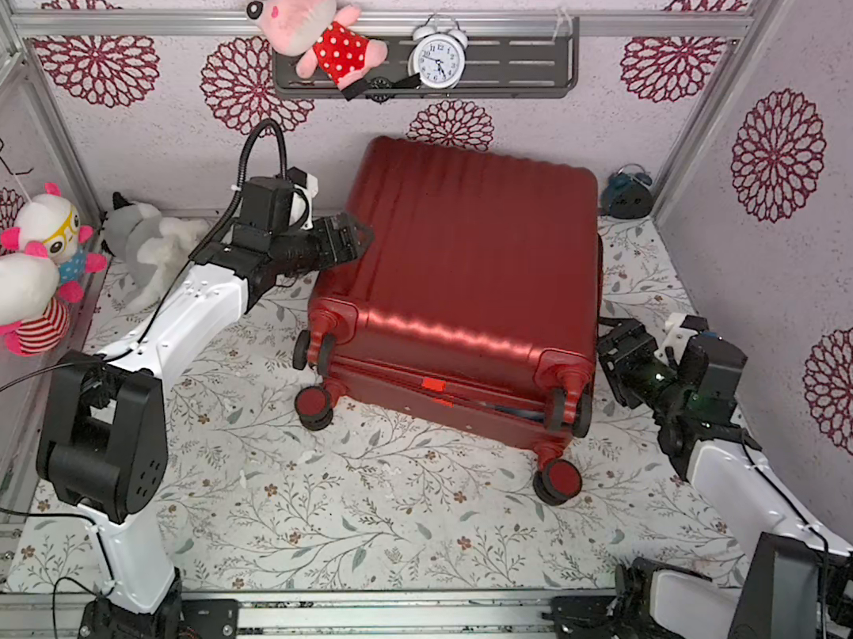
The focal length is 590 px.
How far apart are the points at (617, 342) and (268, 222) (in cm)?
48.7
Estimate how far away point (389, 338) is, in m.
0.796
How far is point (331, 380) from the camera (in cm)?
92.9
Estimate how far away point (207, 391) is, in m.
0.981
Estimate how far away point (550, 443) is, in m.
0.867
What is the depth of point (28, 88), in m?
1.006
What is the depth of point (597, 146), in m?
1.166
